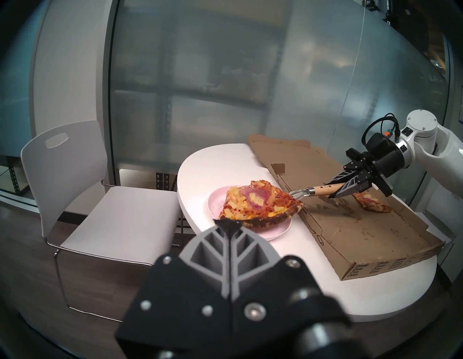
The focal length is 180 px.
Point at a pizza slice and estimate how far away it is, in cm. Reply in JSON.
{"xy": [259, 205], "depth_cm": 35.5}
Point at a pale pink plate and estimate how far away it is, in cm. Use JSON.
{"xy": [272, 232], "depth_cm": 34.7}
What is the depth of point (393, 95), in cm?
97.2
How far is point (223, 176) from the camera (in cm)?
54.5
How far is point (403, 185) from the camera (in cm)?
133.9
